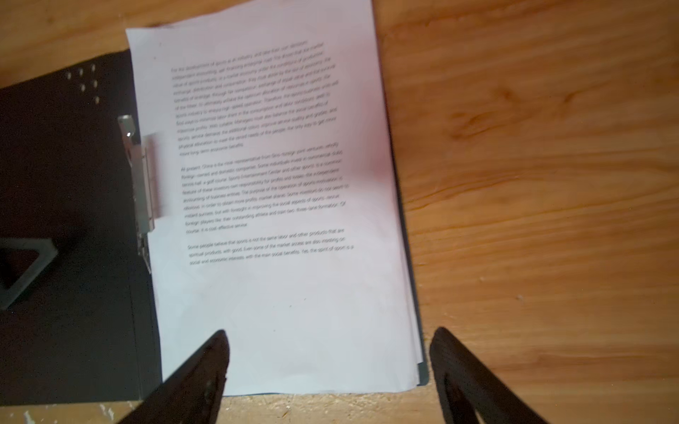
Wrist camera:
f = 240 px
If the gripper has to reach the metal clip, which way should it move vertically in the image, up or down? -> Up.
Picture the camera frozen in place: which way must the metal clip move to reach the horizontal centre of the image? -> Right.
Hey, the place where the printed page at (277, 237) is: how would the metal clip at (135, 149) have to move to get there, in the camera's left/right, up/down and forward/back? (in centimeters) No need to be exact. -> 12 centimeters to the right, 7 centimeters down, 0 centimeters back.
